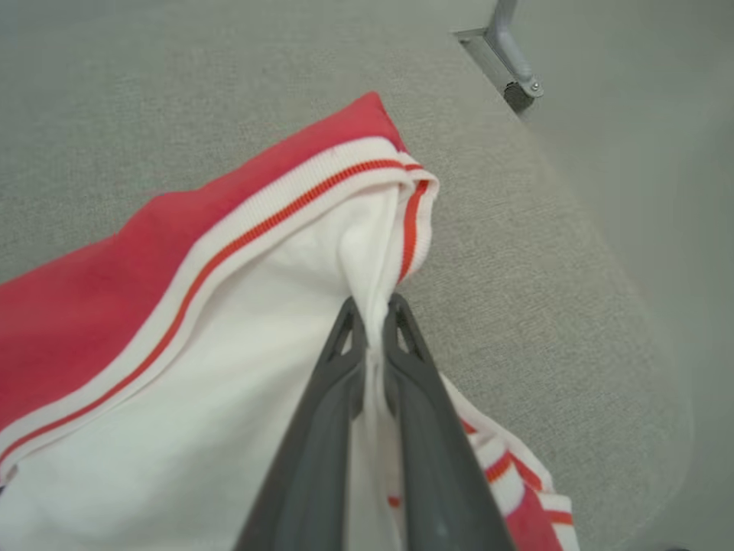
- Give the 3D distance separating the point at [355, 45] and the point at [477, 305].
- 8.6in.
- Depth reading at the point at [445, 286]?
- 8.4in.
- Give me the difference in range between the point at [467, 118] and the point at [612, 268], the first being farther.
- 1.4in.
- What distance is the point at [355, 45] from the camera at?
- 11.2in.
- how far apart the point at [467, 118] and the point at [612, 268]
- 5.4in.
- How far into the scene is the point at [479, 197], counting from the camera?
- 9.4in.
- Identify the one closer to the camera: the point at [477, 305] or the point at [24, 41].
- The point at [477, 305].
